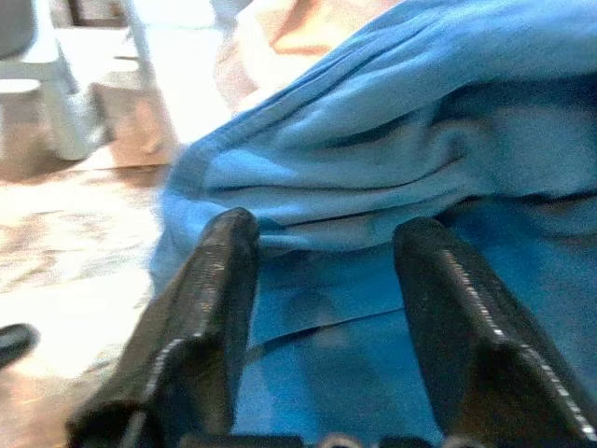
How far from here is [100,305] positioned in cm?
81.7

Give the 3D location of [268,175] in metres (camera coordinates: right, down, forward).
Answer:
(-0.009, -0.013, 0.115)

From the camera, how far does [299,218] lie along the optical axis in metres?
0.112

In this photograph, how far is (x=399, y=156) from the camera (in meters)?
0.103

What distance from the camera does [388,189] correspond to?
0.107 m

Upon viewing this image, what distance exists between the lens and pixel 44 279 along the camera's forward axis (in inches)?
32.02

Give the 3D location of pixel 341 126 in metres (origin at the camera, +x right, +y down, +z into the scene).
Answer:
(0.012, -0.025, 0.104)

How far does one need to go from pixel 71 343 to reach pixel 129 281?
161 millimetres

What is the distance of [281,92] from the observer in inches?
4.58

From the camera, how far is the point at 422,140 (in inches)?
3.96

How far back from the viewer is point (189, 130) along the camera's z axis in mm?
181

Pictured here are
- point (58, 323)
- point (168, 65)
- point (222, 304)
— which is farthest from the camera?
point (58, 323)

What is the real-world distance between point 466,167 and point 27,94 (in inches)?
49.23

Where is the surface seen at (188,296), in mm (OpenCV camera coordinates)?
(-18, 13, 65)

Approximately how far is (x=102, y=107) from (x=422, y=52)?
1.187 metres

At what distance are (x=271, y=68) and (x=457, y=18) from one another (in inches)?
4.38

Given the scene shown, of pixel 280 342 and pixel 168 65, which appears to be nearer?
pixel 280 342

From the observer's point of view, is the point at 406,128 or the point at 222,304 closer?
the point at 222,304

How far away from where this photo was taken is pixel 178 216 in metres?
0.128

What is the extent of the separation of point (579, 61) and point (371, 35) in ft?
0.157

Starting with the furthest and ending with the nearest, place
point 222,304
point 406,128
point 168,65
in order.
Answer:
point 168,65 → point 406,128 → point 222,304

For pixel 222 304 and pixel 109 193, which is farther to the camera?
pixel 109 193
